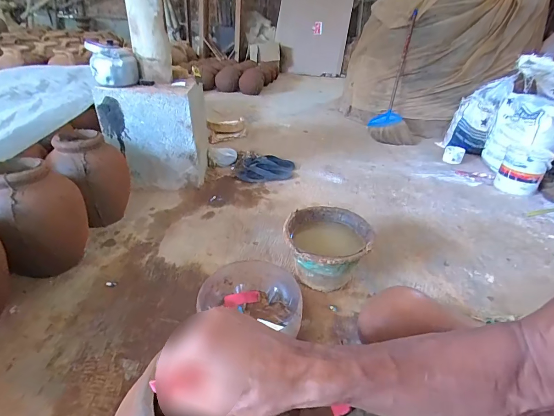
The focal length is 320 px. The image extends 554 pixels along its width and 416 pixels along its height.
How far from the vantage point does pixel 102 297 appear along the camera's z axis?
87.5 cm

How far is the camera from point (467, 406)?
10.92 inches

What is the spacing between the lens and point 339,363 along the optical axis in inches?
10.40

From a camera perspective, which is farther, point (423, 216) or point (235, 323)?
point (423, 216)

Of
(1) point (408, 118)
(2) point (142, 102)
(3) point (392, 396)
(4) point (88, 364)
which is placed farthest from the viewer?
(1) point (408, 118)

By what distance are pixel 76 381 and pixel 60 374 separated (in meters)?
0.045

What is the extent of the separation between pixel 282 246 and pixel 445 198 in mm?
787

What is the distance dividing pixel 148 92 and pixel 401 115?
59.51 inches

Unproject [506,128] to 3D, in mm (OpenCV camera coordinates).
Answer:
(1077, -372, 1519)

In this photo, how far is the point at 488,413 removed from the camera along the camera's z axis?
28.0 cm

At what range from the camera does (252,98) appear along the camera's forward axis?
8.346 ft

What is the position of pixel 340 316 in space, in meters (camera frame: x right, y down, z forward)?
(0.168, 0.285, 0.853)

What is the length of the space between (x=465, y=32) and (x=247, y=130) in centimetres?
131.2

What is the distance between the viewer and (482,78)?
5.863 ft

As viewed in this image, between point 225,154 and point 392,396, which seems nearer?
point 392,396

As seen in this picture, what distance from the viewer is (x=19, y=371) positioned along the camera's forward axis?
0.698 metres

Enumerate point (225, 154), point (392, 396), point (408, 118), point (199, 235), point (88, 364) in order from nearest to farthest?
point (392, 396) → point (88, 364) → point (199, 235) → point (225, 154) → point (408, 118)

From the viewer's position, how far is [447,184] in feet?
4.907

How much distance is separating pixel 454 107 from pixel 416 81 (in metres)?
0.271

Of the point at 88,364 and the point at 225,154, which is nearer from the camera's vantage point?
the point at 88,364

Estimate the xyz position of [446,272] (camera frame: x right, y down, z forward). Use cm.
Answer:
(52.8, 20.2, 100.6)

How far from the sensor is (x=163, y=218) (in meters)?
1.227

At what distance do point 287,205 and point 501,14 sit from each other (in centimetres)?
146.8
